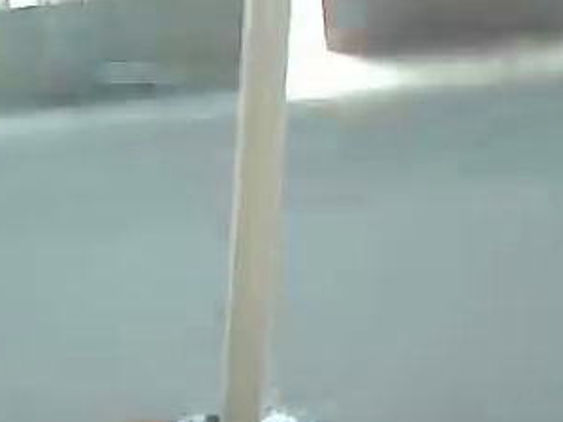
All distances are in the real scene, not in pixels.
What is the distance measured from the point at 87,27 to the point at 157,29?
0.176 feet

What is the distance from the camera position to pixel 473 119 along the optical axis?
2.136 feet

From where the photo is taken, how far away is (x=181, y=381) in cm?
73.9

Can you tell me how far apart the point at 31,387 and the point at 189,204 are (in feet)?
0.748

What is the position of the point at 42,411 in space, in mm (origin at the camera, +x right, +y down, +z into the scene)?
(-213, 179, 748)

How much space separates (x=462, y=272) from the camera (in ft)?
2.299

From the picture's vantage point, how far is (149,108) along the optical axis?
0.655 metres

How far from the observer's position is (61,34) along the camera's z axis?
673 millimetres

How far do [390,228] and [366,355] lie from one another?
12.3cm

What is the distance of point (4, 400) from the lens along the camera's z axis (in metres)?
0.741

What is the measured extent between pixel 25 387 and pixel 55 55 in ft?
0.935

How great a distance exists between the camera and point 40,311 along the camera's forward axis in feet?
2.301

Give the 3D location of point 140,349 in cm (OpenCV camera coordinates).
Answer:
(-12.1, 11.9, 72.2)

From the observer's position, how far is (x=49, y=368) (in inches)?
28.72

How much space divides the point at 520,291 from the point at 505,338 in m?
0.047

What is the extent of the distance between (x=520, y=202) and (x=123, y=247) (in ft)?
1.049

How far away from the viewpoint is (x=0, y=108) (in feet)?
2.261

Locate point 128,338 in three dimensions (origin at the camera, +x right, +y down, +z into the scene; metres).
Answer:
(-0.130, 0.108, 0.717)
